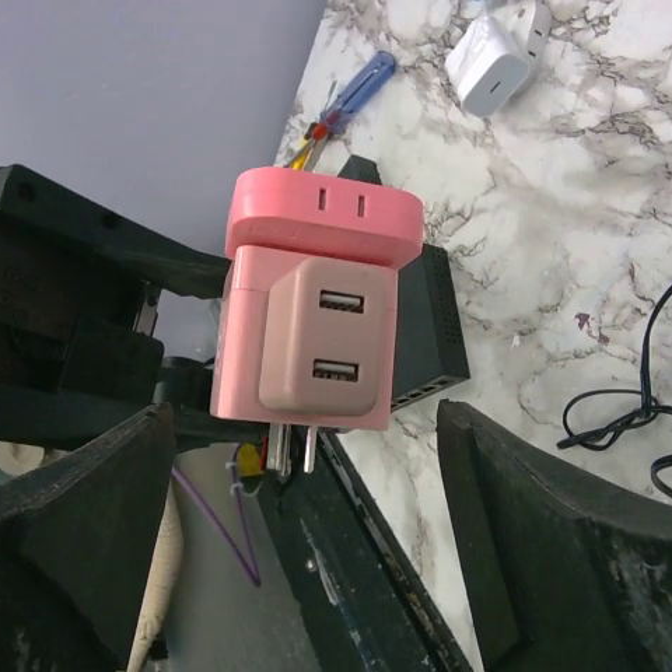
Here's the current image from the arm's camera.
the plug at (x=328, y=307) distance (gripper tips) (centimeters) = 4
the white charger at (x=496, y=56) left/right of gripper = right
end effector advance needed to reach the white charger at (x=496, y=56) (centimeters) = 25
